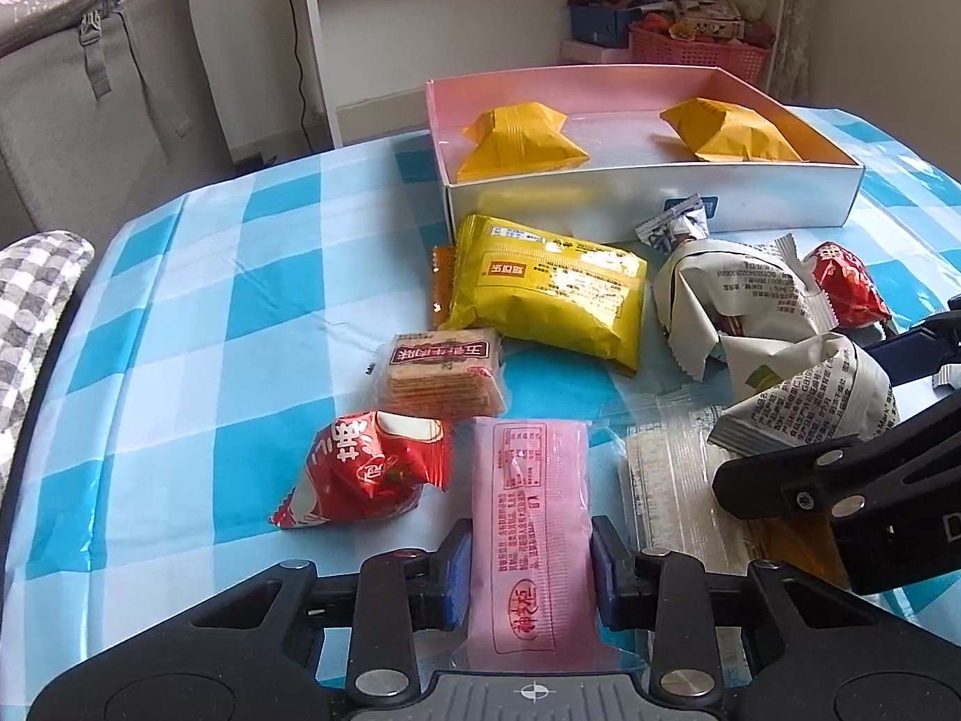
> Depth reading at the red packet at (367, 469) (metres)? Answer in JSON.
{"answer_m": 0.147}
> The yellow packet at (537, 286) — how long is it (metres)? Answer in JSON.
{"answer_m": 0.080}
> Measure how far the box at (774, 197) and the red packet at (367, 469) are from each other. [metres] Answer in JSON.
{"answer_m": 0.252}
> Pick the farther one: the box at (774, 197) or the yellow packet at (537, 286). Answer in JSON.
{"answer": "box"}
